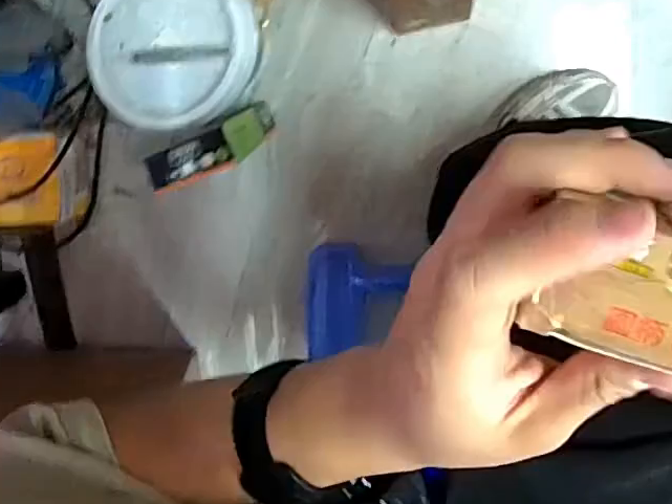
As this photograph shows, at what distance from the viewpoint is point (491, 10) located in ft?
2.392

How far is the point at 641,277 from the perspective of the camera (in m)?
0.141

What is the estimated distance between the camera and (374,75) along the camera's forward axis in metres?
0.758

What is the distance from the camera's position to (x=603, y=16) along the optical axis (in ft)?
2.369

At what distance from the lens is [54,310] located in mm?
868

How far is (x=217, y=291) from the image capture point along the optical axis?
2.835 feet

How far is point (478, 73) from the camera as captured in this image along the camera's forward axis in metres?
0.747

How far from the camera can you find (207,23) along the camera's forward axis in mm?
596

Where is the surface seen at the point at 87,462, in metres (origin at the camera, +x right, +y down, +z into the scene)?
(-0.130, 0.109, 0.305)

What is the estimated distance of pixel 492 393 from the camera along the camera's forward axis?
0.183m
